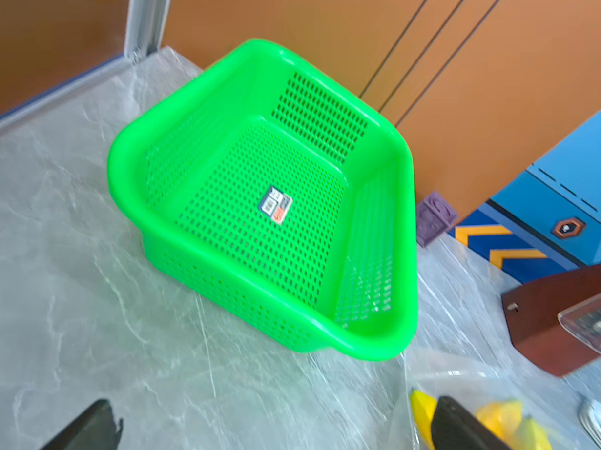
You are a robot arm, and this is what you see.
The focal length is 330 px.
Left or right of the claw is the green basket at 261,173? Left.
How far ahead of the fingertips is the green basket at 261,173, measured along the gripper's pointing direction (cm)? 35.4 centimetres.
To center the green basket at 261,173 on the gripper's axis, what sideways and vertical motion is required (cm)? Left 1.9 centimetres, then down 4.4 centimetres.
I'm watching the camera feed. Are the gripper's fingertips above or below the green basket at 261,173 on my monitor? Below.
